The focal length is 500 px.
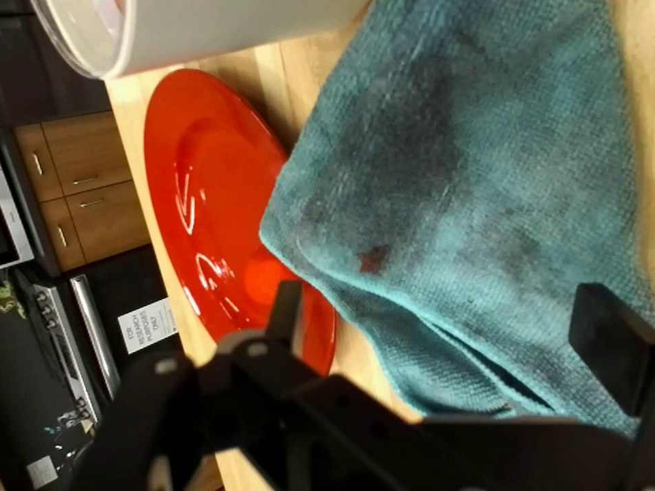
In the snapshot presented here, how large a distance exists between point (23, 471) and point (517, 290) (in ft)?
10.93

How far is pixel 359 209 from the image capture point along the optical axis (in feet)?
0.62

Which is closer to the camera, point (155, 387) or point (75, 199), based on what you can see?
point (155, 387)

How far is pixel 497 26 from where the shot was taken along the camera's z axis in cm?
14.8

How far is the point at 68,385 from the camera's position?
8.990 ft

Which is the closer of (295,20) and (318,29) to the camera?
(295,20)

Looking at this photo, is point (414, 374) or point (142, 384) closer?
point (142, 384)

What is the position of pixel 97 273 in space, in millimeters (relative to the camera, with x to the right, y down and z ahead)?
(-1086, 131, 2409)

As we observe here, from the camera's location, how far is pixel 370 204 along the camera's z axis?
188 mm

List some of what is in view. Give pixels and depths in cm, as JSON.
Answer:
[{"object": "red plate", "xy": [210, 171], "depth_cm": 40.5}, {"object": "blue towel", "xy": [489, 204], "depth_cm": 17.7}]

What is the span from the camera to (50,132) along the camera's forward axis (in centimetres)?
228.4

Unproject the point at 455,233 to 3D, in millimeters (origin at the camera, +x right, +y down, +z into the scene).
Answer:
(48, -4, 185)

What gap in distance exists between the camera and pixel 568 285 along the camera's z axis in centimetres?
17.0

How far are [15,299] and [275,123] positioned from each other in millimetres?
2902

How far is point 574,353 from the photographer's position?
6.94 inches

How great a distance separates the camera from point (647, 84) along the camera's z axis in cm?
15.3

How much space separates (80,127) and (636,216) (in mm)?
2589

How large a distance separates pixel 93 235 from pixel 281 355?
2.57 meters
